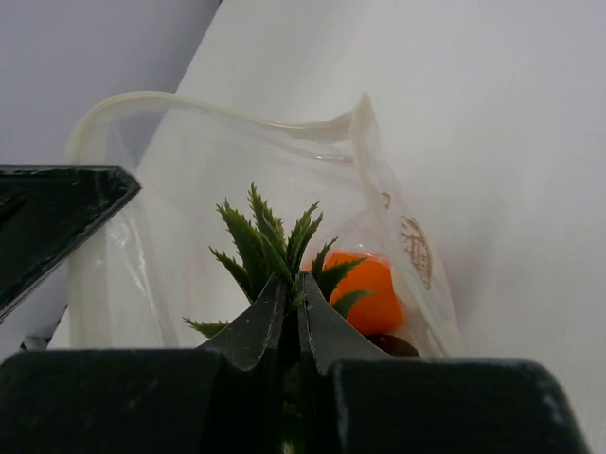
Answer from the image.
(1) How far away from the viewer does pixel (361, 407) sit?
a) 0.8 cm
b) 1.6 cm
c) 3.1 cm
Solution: c)
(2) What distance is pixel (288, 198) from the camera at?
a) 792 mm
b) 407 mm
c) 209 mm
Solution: b)
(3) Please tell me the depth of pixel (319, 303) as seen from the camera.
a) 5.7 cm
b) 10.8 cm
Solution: b)
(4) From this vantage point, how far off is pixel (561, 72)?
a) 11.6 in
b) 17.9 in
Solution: a)
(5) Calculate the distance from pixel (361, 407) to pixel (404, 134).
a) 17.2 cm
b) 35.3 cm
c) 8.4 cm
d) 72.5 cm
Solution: b)
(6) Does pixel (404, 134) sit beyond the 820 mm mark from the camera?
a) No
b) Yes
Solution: a)
